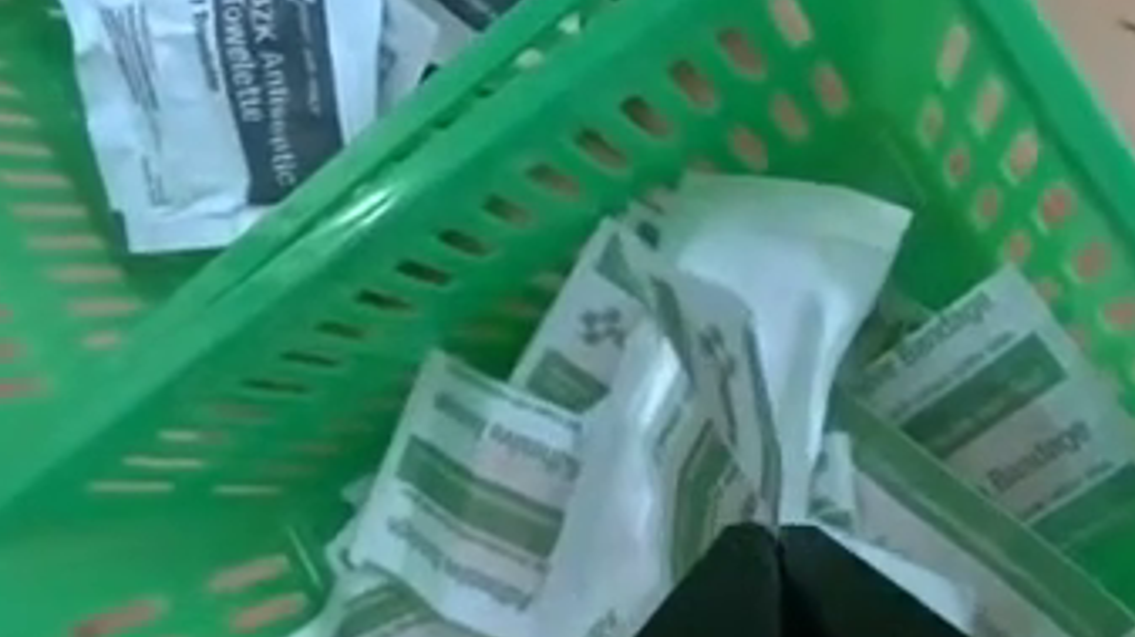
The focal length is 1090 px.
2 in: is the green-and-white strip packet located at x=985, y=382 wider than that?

Nope.

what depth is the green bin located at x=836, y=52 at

Approx. 5.5 in.

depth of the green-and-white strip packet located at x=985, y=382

Approx. 5.3 in.

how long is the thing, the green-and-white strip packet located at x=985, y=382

Approx. 1.3 in.

